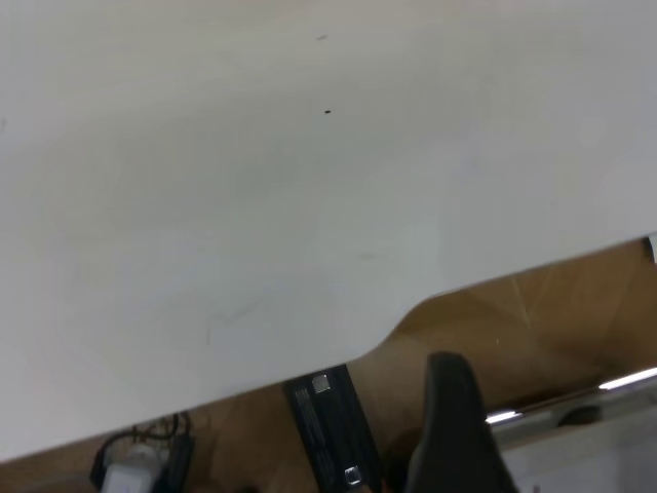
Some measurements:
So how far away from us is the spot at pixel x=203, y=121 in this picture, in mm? 408mm.
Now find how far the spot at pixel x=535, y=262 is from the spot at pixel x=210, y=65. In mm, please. 245mm.
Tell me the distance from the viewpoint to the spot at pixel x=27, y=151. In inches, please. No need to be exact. 16in.
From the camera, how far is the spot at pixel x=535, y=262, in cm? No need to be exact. 40cm.
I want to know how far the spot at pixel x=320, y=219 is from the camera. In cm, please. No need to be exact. 40cm.
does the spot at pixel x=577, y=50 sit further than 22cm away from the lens Yes.
